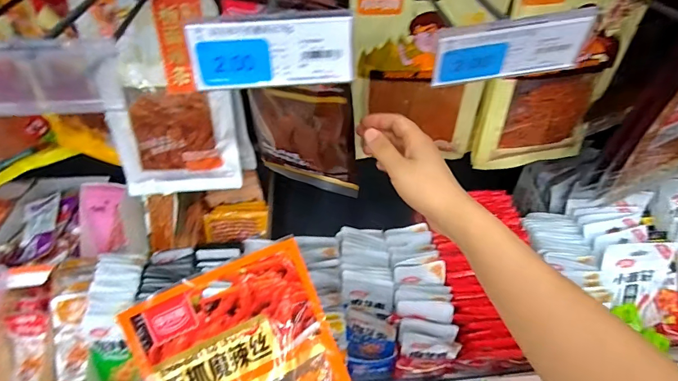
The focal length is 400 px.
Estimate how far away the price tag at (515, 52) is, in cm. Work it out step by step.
Endpoints: (434, 60), (590, 37)
Real span ≈ 10.3 cm
Apparent span = √((590 - 434)² + (60 - 37)²) = 158 px
Distance from the camera = focal length · real span / apparent span = 400 · 10.3 / 158 = 26.1 cm
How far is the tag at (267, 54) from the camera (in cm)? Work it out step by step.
Endpoints: (189, 54), (353, 45)
Real span ≈ 9.9 cm
Apparent span = √((353 - 189)² + (54 - 45)²) = 164 px
Distance from the camera = focal length · real span / apparent span = 400 · 9.9 / 164 = 24.1 cm
